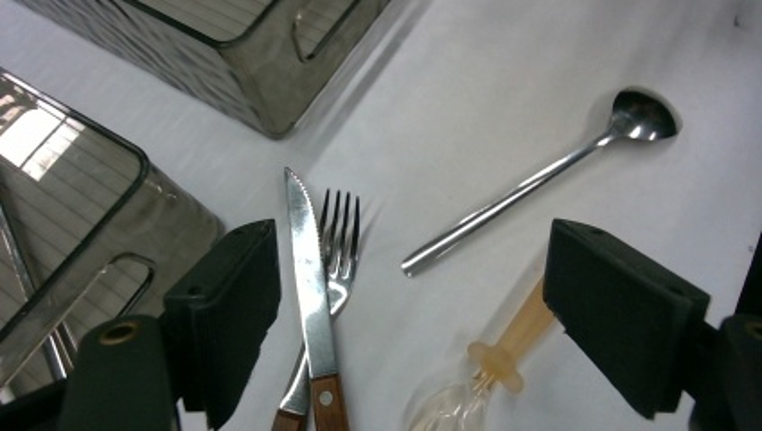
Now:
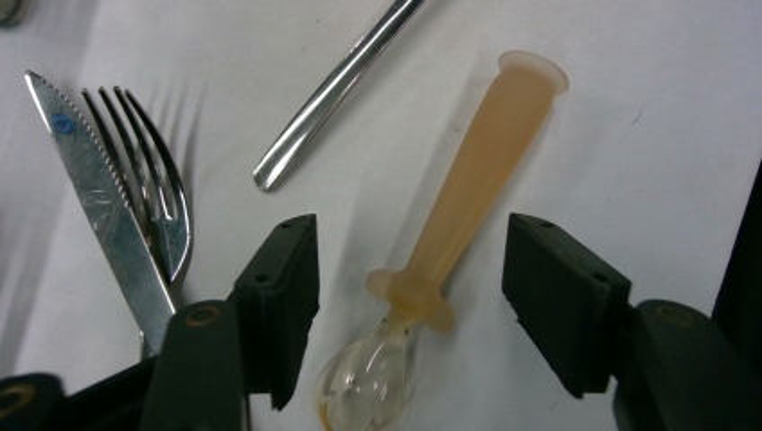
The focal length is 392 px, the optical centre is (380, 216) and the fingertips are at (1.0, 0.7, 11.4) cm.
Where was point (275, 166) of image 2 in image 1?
[417, 261]
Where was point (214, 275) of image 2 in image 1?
[358, 320]
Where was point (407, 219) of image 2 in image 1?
[494, 316]
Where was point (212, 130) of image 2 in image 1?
[382, 229]
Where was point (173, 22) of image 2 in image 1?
[374, 161]
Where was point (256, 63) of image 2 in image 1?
[419, 198]
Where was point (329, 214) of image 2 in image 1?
[445, 300]
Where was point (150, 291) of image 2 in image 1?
[318, 317]
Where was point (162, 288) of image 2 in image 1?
[327, 317]
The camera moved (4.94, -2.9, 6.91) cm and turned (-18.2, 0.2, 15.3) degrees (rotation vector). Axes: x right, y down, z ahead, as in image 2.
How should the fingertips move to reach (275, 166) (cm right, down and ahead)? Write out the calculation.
Match in image 1: (417, 261)
Lens distortion: small
With the camera's turn undone = (417, 261) rotated by (18.2, -0.2, -15.3) degrees = (410, 125)
Shift in x = 410 − 275 = 135 px
Pixels from centre = 410 − 380 = 30 px
Depth = (focal length × move right − pixels from centre × move ahead) / shift = (392 × 4.94 − 30 × 6.91) / 135 = (1936.48 − 207.3) / 135 = 1729.18 / 135 = 12.8 cm
Right of the camera = (x − centre x) × depth / focal length = (275 − 380) × 12.8 / 392 = -3.4 cm
Down from the camera = (y − centre y) × depth / focal length = (166 − 216) × 12.8 / 392 = -1.6 cm
From the fingertips = (right, down, depth) − fingertips = (-3.4, -1.6, 12.8) − (1.0, 0.7, 11.4) = (-4.4, -2.3, 1.4) cm
Would the fingertips close on that exact spot? no
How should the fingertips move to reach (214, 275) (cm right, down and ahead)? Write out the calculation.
Match in image 1: (358, 320)
Lens distortion: small
With the camera's turn undone = (358, 320) rotated by (18.2, -0.2, -15.3) degrees = (368, 197)
Shift in x = 368 − 214 = 154 px
Pixels from centre = 368 − 380 = -12 px
Depth = (focal length × move right − pixels from centre × move ahead) / shift = (392 × 4.94 − (-12) × 6.91) / 154 = (1936.48 − (-82.92)) / 154 = 2019.4 / 154 = 13.1 cm
Right of the camera = (x − centre x) × depth / focal length = (214 − 380) × 13.1 / 392 = -5.5 cm
Down from the camera = (y − centre y) × depth / focal length = (275 − 216) × 13.1 / 392 = 2.0 cm
From the fingertips = (right, down, depth) − fingertips = (-5.5, 2.0, 13.1) − (1.0, 0.7, 11.4) = (-6.5, 1.3, 1.7) cm
Would the fingertips close on that exact spot? no
